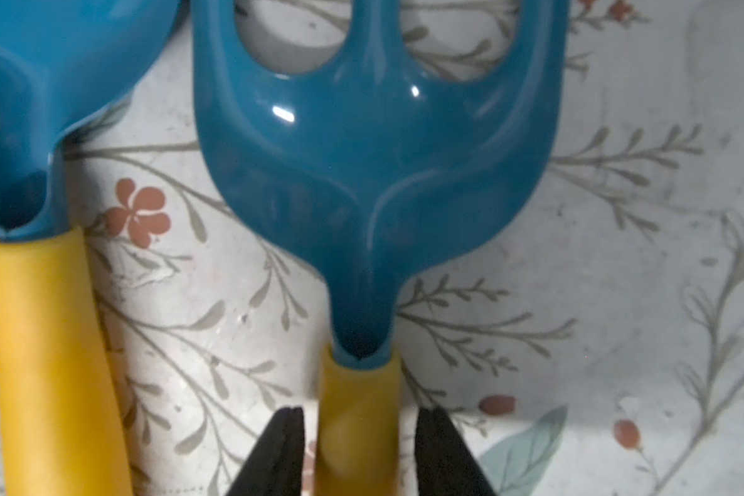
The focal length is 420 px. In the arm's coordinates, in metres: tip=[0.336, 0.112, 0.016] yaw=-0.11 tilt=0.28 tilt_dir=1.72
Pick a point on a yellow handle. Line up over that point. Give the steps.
Yellow handle: pixel (58, 410)
Spot straight below the gripper: (368, 432)
Offset right in the picture ≈ -0.068 m
Offset up in the picture ≈ 0.006 m
Picture right, in the arm's axes = (cos(yaw), sin(yaw)) = (cos(-0.11), sin(-0.11)) = (0.994, -0.110)
Picture up, in the arm's axes = (-sin(yaw), cos(yaw)) = (0.110, 0.994)
Move = offset right * picture right + offset up * picture up = -0.068 * (0.994, -0.110) + 0.006 * (0.110, 0.994) = (-0.067, 0.013) m
Goal = tip + move = (0.336, 0.112) + (-0.067, 0.013) = (0.269, 0.125) m
Distance to move = sqrt((-0.067)^2 + 0.013^2) = 0.068 m
Lined up already (within 0.02 m)? 0.068 >= 0.02, so no
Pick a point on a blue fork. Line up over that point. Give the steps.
Blue fork: pixel (376, 164)
Spot straight below the gripper: (368, 432)
Offset right in the picture ≈ 0.001 m
Offset up in the picture ≈ 0.055 m
Picture right, in the arm's axes = (cos(yaw), sin(yaw)) = (cos(-0.11), sin(-0.11)) = (0.994, -0.110)
Picture up, in the arm's axes = (-sin(yaw), cos(yaw)) = (0.110, 0.994)
Move = offset right * picture right + offset up * picture up = 0.001 * (0.994, -0.110) + 0.055 * (0.110, 0.994) = (0.007, 0.055) m
Goal = tip + move = (0.336, 0.112) + (0.007, 0.055) = (0.343, 0.167) m
Distance to move = sqrt(0.007^2 + 0.055^2) = 0.055 m
Lined up already (within 0.02 m)? 0.055 >= 0.02, so no
